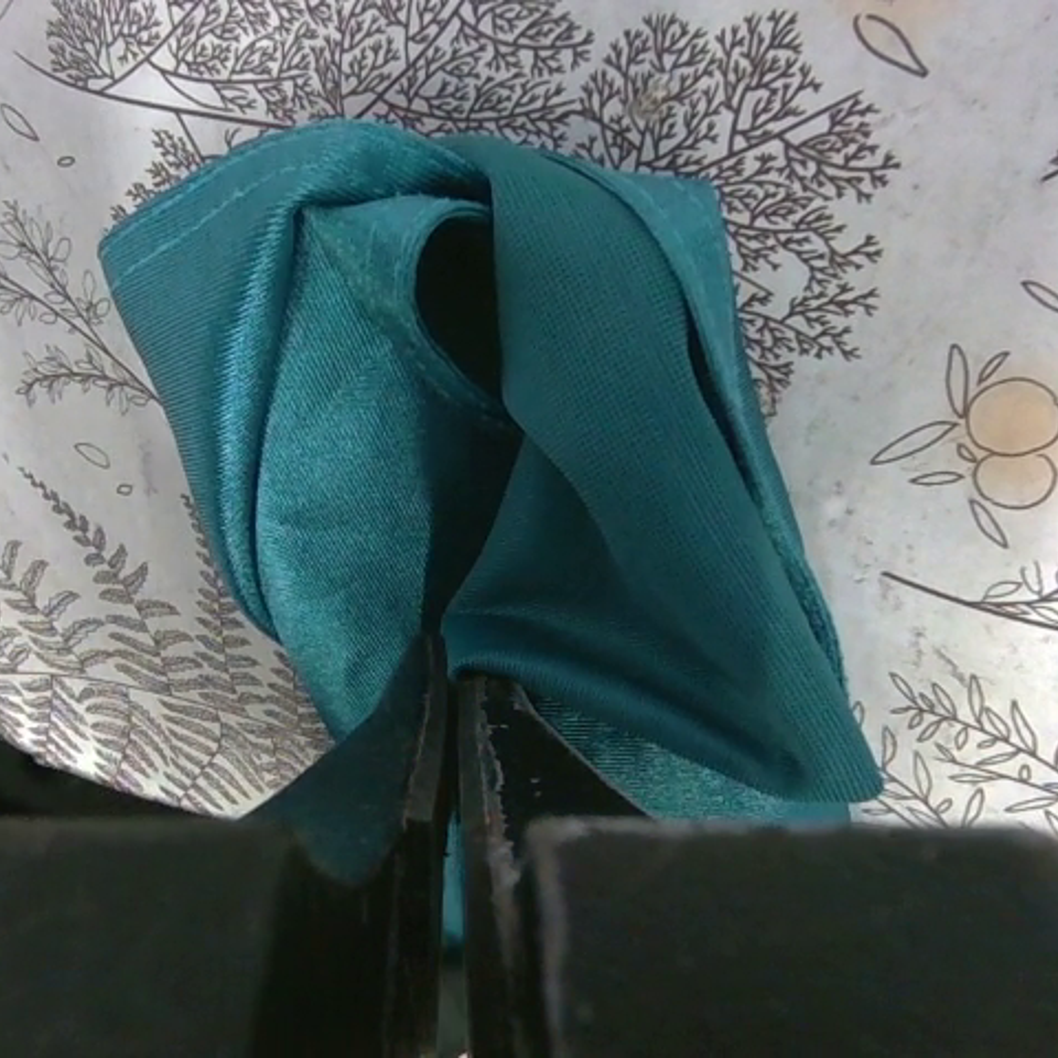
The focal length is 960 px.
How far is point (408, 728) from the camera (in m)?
0.10
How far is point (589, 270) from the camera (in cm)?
11.9
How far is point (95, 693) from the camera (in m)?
0.21
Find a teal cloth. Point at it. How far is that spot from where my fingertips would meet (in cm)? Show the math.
Where the fingertips would meet: pixel (455, 657), depth ~ 14.9 cm
Teal cloth: pixel (538, 358), depth ~ 12.3 cm
Ahead = object depth - fingertip depth = 12.3 - 14.9 = -2.6 cm
Right of the fingertips ~ 1.1 cm
Down from the fingertips ~ -4.2 cm
Distance = sqrt(ahead**2 + right**2 + down**2) = sqrt((-2.6)**2 + 1.1**2 + (-4.2)**2) = 5.1 cm
